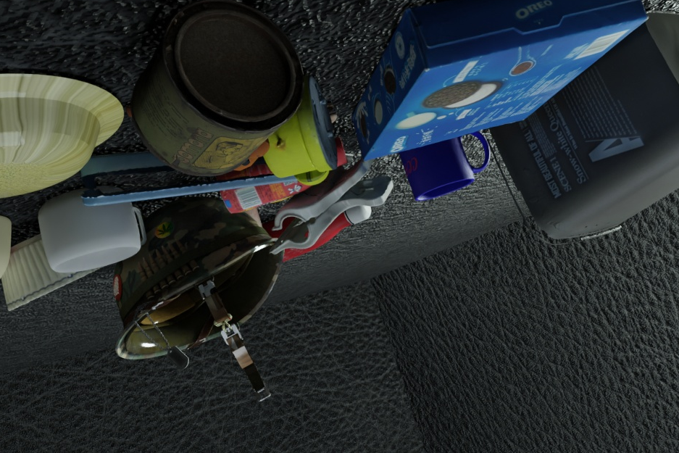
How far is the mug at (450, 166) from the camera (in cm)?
85.0
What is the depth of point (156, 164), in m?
0.604
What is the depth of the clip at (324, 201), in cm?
75.3
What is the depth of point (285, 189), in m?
0.684
